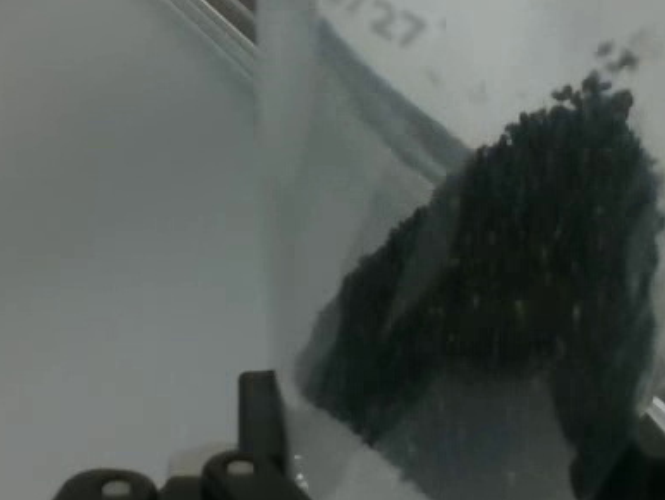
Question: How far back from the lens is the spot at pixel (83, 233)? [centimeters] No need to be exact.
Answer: Roughly 75 centimeters.

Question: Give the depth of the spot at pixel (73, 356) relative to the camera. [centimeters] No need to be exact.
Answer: Roughly 70 centimeters.

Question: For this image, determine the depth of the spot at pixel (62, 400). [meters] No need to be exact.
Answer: Roughly 0.68 meters.

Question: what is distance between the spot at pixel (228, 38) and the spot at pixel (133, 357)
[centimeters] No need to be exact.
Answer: Roughly 27 centimeters.

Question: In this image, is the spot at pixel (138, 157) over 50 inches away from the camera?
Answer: Nope.

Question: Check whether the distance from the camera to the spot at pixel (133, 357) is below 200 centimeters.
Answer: Yep.

